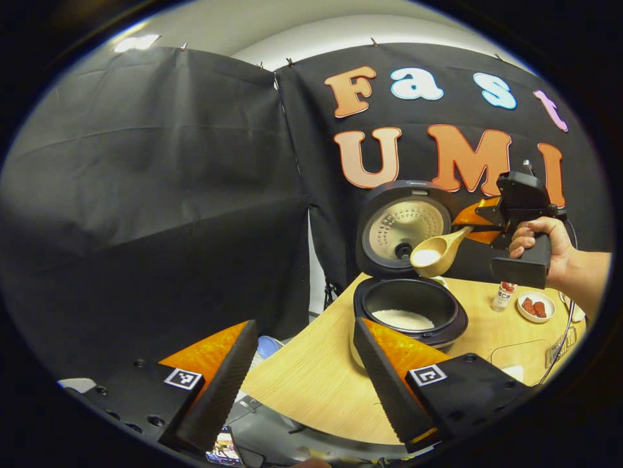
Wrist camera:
Query: Need depth of the spot at x=318, y=241 from the camera.
Result: 1209 millimetres.
Query: Say the depth of the spot at x=339, y=201.
Result: 1097 millimetres.
Query: which is nearer, the spot at x=225, y=353 or the spot at x=329, y=188
Result: The spot at x=225, y=353.
Query: What depth would a depth sensor at the camera report for the spot at x=359, y=196?
Result: 961 millimetres.
Query: depth from camera for the spot at x=365, y=383
Result: 313 millimetres.
Query: I'd like the distance from the camera to the spot at x=408, y=128.
Result: 688 millimetres.
